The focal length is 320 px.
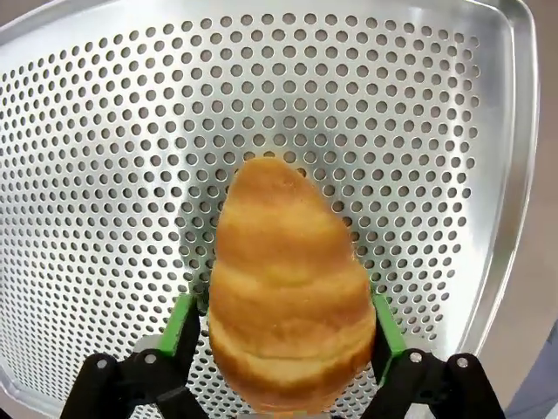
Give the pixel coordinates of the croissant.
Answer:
[288, 289]

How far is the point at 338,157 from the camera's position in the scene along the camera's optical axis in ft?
0.403

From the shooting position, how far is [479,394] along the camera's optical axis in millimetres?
69

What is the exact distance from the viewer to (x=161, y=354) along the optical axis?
94mm

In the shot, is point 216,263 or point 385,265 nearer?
point 216,263

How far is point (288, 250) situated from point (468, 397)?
0.243 feet

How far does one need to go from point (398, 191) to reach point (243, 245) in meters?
0.069

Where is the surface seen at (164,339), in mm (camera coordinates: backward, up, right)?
(-102, -44, -41)

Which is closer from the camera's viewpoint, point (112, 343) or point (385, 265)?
point (385, 265)

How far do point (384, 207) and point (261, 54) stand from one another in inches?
3.15

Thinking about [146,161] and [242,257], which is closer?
[242,257]

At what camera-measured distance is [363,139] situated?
0.121 meters

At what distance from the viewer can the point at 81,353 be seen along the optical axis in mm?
169

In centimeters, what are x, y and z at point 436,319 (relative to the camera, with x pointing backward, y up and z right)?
(-14.9, -5.6, 8.4)

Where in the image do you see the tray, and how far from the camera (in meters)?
[105,131], 0.123 meters

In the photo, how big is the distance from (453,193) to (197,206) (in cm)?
11.4

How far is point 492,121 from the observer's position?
114 millimetres

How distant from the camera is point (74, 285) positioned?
5.88 inches

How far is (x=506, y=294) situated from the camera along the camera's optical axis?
14.4cm
